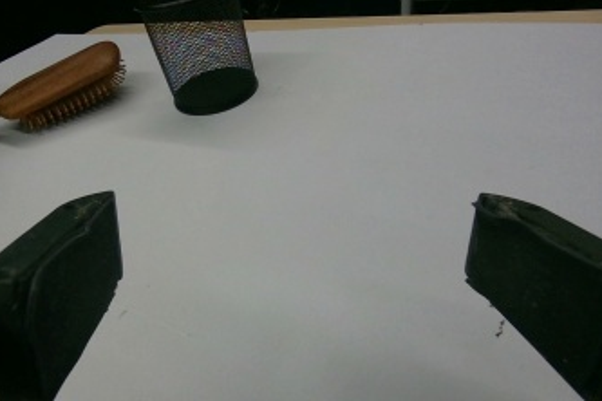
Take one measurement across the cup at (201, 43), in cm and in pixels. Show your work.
Actual span ≈ 7.5 cm
Opposite edges: (156, 54), (244, 33)
Apparent span = √((244 − 156)² + (54 − 33)²) = 90 px
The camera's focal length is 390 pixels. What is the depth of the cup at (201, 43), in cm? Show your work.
Depth = focal length × actual span / apparent span = 390 × 7.5 / 90 = 32.5 cm
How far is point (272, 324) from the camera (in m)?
0.18
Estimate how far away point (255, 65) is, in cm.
41.2
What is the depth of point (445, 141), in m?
0.26
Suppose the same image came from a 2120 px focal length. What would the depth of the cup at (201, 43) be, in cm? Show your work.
Depth = focal length × actual span / apparent span = 2120 × 7.5 / 90 = 176.7 cm
